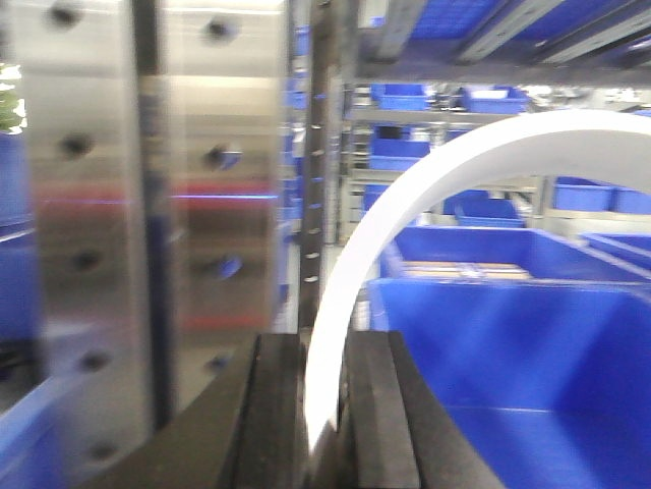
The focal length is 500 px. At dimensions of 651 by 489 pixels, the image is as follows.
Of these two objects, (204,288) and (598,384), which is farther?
(598,384)

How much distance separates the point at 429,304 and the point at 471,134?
529 mm

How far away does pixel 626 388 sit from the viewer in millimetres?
577

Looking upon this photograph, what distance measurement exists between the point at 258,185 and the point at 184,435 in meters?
0.15

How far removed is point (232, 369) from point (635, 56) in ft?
3.43

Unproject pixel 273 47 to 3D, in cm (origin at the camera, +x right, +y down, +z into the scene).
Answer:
(-1.6, -7.0, 20.2)

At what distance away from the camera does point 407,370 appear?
0.311 ft

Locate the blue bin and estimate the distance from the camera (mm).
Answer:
(488,307), 610 mm

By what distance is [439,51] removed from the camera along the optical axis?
91.5 centimetres

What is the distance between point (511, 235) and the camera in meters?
1.06

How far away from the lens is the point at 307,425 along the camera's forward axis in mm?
90

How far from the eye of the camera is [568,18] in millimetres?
739

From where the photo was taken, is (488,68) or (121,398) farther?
(488,68)

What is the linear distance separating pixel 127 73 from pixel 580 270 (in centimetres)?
82.8

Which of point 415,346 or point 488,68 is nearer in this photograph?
point 415,346

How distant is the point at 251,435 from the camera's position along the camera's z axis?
3.17 inches

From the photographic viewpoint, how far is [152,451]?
7.2 centimetres

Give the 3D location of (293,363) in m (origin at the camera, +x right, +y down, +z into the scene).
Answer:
(-0.004, 0.028, 0.099)
